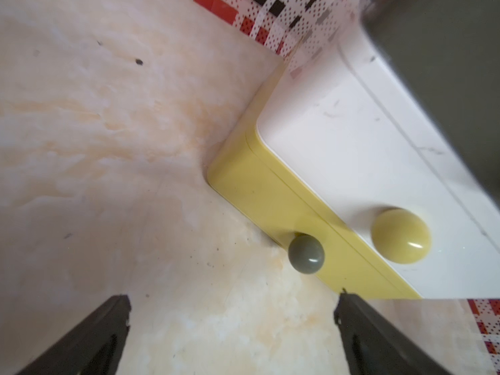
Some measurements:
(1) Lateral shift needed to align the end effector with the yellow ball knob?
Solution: 0.092 metres right
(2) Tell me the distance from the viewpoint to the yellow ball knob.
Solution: about 0.123 metres
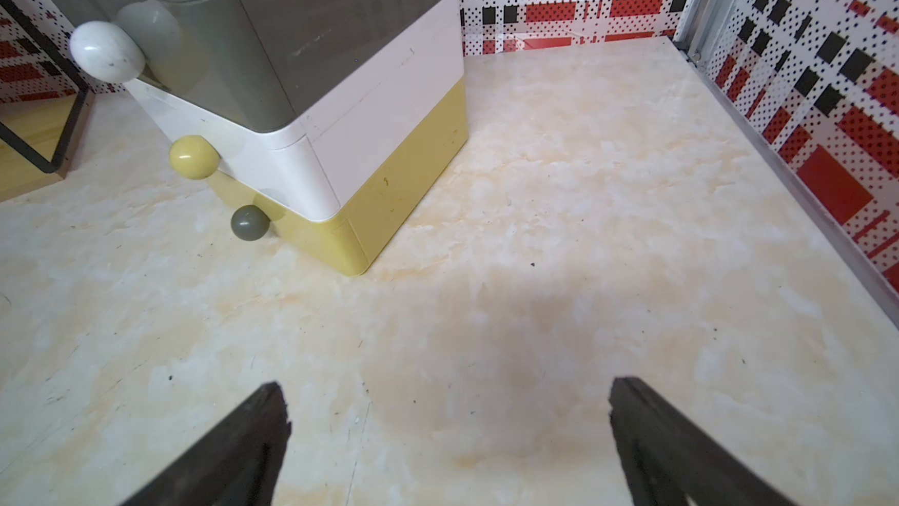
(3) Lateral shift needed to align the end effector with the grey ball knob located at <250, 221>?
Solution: 0.166 metres left
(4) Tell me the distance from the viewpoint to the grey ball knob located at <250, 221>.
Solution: about 0.287 metres
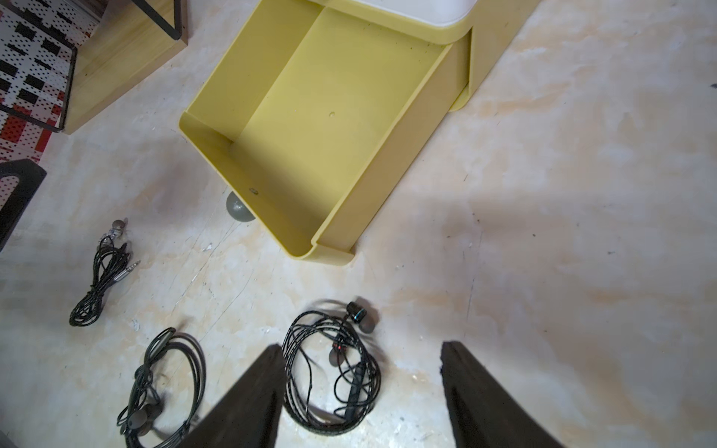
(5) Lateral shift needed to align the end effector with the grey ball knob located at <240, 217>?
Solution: 0.107 metres left
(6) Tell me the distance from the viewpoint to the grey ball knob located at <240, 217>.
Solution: about 0.218 metres
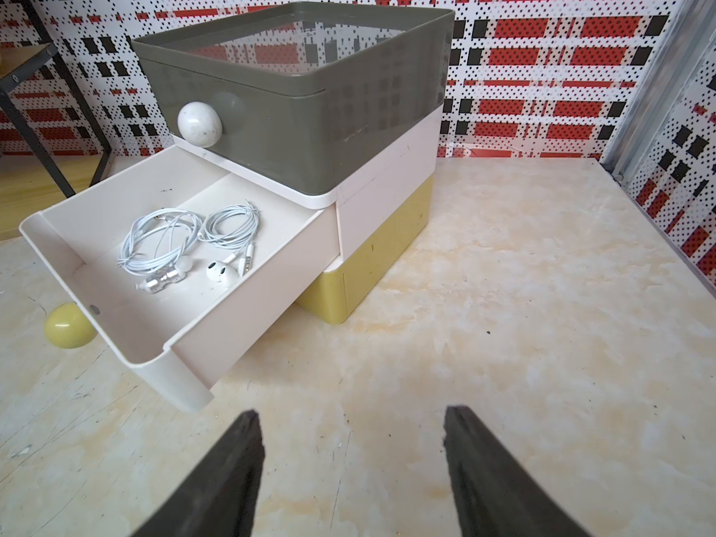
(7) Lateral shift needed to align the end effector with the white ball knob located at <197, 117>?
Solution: 0.109 metres left
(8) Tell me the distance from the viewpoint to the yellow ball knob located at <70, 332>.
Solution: about 0.202 metres
